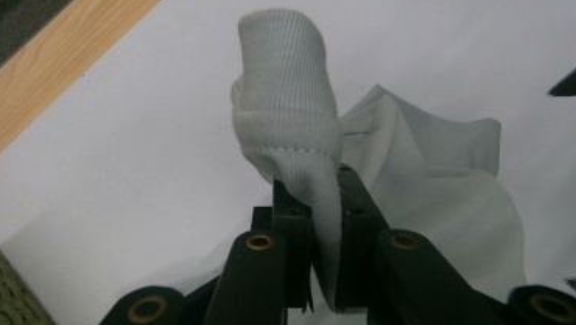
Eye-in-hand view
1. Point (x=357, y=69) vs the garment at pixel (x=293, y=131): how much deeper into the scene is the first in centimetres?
24.8 cm.
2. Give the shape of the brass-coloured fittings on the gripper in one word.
Round
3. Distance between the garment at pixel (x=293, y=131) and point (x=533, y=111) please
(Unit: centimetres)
approx 32.1 cm
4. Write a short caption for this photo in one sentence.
A black gripper pinches a ribbed piece of pale grey fabric above a white surface.
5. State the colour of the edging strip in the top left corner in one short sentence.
The strip is a light wood brown.
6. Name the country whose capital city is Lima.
Peru
